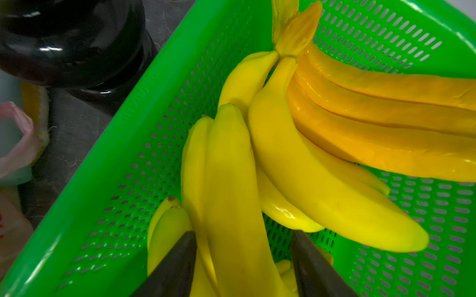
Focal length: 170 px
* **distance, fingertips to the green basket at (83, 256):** 0.096 m.
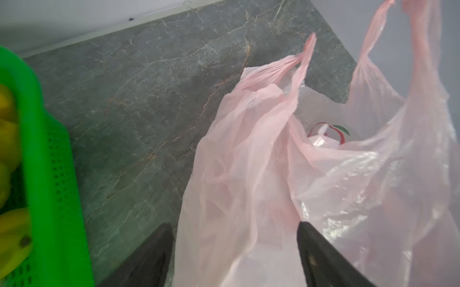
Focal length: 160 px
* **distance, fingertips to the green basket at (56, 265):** 0.126 m.
